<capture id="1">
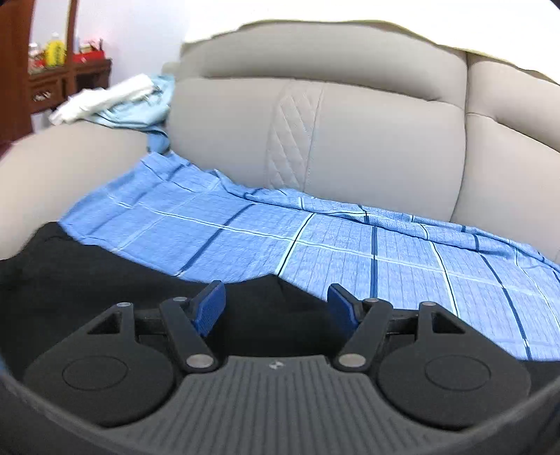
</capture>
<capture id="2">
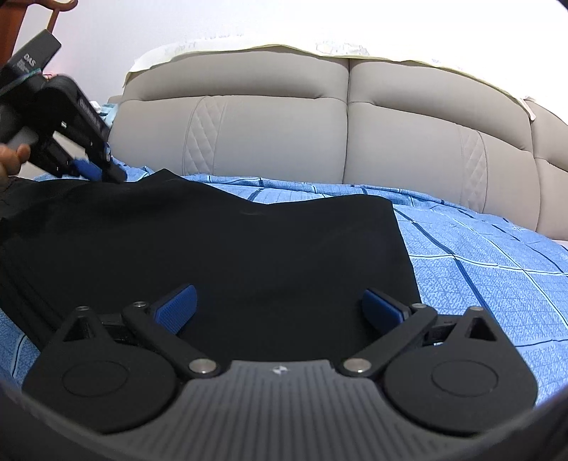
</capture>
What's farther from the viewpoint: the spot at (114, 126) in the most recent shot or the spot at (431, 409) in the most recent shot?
The farther one is the spot at (114, 126) in the most recent shot.
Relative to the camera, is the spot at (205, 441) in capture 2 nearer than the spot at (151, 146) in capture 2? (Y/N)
Y
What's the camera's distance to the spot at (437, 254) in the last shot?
The spot at (437, 254) in the last shot sits about 23.1 centimeters away.
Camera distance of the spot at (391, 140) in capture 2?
58.4 centimeters or so.
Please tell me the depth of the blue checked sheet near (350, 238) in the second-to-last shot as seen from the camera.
Somewhere near 37.6 centimeters.
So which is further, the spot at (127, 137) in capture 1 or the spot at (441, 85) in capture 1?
The spot at (127, 137) in capture 1 is deeper.
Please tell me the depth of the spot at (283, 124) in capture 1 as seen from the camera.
The spot at (283, 124) in capture 1 sits about 50.4 centimeters away.
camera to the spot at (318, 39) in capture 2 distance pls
It's roughly 63.4 centimeters from the lens.
